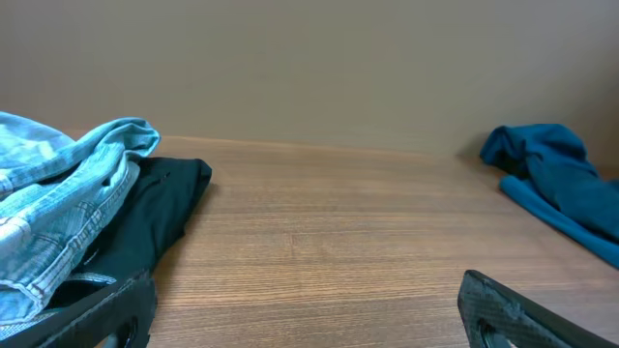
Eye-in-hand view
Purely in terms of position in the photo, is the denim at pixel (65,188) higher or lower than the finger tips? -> Higher.
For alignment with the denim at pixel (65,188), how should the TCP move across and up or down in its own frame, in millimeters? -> left by 203, then down by 52
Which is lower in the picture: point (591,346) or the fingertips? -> Point (591,346).
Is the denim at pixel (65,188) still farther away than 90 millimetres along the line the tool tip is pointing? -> Yep.
